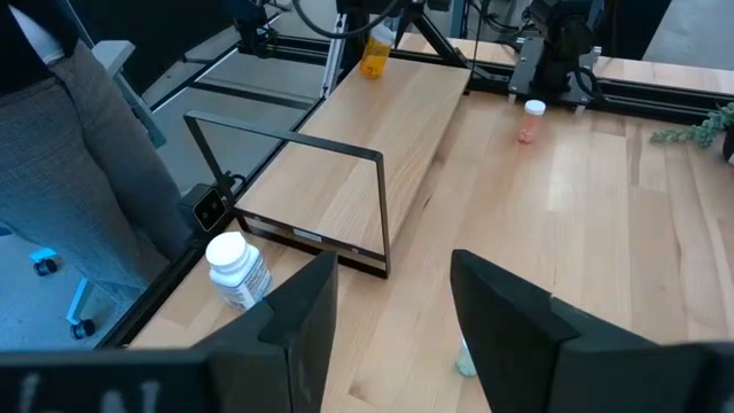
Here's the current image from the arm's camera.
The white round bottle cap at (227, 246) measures 0.04m across.
